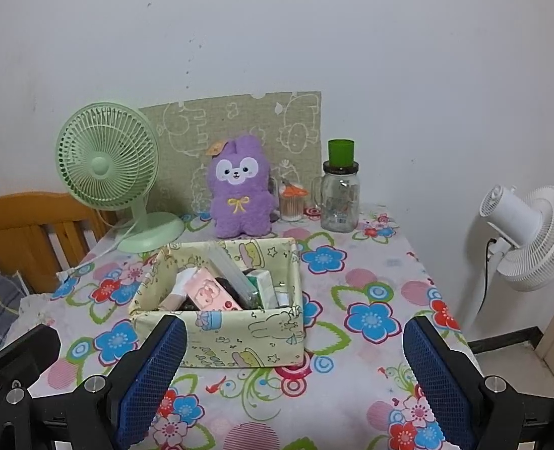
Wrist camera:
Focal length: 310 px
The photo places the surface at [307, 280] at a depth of 503 mm.
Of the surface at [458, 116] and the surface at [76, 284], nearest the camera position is the surface at [76, 284].
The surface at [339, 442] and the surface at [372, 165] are 612 mm apart.
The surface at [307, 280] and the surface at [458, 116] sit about 560 mm from each other.
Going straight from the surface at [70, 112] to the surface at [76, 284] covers 462 mm.
